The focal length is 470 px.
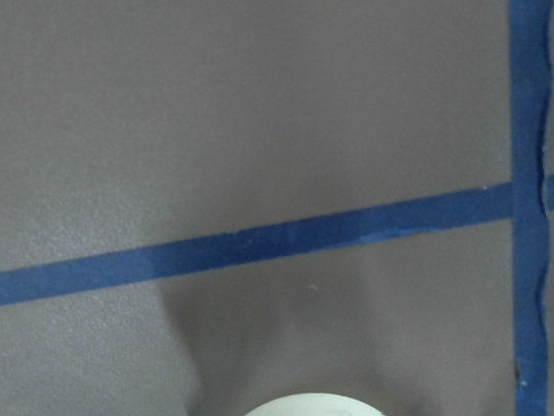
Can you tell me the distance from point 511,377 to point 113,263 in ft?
0.428

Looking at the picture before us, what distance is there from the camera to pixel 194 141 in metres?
0.127

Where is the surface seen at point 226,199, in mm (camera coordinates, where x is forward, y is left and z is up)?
(133, 14, 2)

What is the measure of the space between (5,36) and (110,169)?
0.040 metres

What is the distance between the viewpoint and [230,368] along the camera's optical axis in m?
0.150

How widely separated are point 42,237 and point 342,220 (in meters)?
0.086

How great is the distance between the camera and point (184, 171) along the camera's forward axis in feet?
0.427

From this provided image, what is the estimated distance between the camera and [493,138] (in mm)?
126

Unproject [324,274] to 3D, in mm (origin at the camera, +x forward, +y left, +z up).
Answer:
(139, -14, -20)

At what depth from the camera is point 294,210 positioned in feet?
0.437

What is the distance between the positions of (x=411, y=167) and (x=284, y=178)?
35 mm

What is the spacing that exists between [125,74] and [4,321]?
0.282 ft

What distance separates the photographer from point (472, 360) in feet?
0.484

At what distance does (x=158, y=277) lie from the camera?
140 mm

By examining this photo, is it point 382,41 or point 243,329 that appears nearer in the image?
point 382,41

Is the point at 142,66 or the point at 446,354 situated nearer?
the point at 142,66

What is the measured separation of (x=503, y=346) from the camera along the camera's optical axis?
146 mm

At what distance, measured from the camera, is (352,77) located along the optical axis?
0.122 m

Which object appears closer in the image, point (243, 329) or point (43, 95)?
point (43, 95)

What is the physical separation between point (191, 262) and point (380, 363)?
0.068m

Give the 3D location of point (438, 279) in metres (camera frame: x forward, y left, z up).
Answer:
(0.138, -0.048, -0.021)
